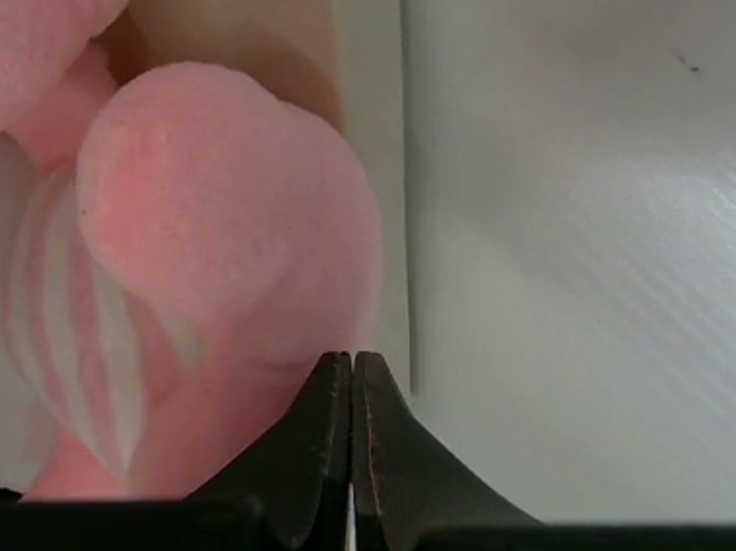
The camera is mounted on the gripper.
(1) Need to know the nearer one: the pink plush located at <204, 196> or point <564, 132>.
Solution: The pink plush located at <204, 196> is in front.
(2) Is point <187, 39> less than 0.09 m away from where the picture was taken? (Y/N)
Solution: N
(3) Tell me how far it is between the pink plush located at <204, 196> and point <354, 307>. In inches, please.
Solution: They're about 1.5 in apart.
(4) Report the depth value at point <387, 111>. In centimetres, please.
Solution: 17.6 cm or so.
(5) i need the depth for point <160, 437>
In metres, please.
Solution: Estimated at 0.146 m.
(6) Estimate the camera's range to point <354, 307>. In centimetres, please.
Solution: I'd say 15.4 cm.
